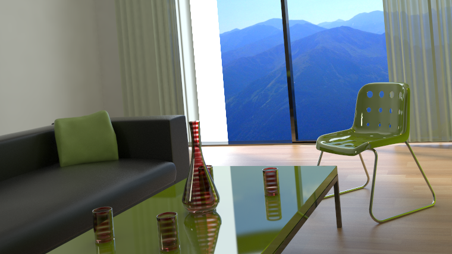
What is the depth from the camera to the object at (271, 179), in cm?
251.9
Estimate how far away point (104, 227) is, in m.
2.01
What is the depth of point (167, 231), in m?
1.87
